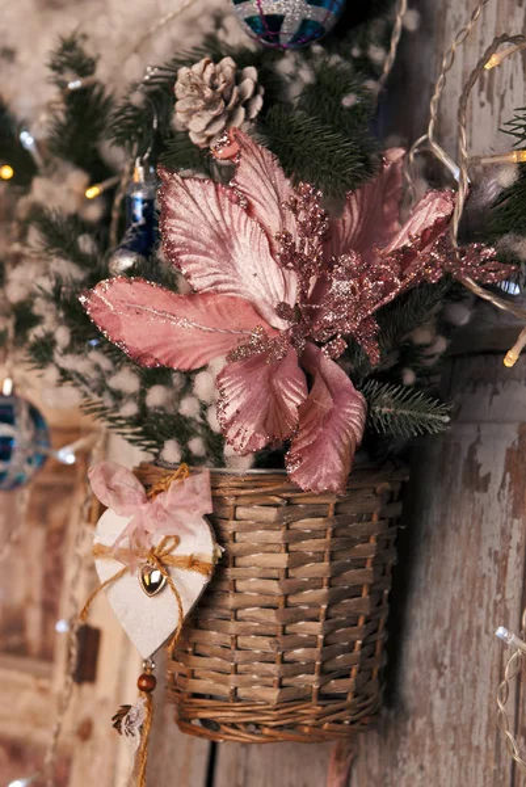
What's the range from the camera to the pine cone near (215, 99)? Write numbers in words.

eighty-four centimetres

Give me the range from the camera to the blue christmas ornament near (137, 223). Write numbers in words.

eighty-nine centimetres

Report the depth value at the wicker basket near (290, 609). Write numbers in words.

seventy-nine centimetres

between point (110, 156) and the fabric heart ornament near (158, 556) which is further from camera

point (110, 156)

